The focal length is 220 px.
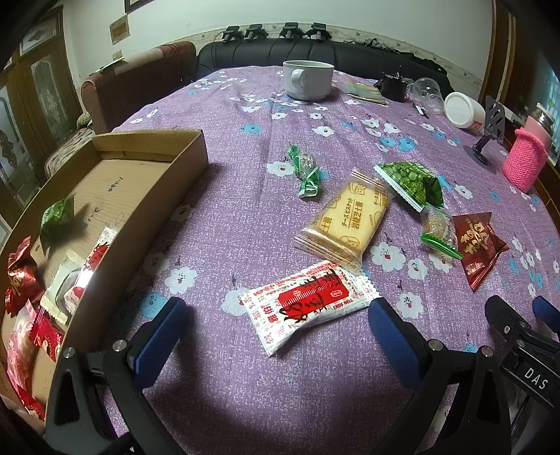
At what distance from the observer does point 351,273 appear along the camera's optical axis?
0.124 metres

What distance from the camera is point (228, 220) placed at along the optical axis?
150 mm

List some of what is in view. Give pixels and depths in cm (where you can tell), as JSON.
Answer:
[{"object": "green candy", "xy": [306, 172], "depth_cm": 16.0}, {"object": "small clear packet", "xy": [439, 228]}, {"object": "green pea bag", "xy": [411, 182], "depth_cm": 13.9}, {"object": "white-and-red packet", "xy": [308, 301], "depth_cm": 10.2}, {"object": "white mug", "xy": [308, 81], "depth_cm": 26.2}, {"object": "yellow biscuit pack", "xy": [345, 219], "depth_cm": 13.4}]

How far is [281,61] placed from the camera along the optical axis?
3.334 feet

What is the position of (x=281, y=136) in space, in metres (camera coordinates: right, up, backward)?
(0.004, 0.110, -0.219)

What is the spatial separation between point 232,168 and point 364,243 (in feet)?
0.424

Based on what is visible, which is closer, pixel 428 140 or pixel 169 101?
pixel 428 140

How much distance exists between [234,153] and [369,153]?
13.9 cm

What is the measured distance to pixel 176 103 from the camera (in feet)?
1.024

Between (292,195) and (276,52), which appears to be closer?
(292,195)

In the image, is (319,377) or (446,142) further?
(446,142)

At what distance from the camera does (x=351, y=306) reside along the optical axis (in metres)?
0.106

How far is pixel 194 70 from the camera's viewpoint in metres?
1.133

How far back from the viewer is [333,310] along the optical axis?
0.101m

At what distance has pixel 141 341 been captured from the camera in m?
0.066

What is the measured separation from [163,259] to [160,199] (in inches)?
1.65

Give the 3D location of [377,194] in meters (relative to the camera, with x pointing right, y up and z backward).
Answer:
(0.078, 0.033, -0.153)

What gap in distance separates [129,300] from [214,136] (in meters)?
0.194
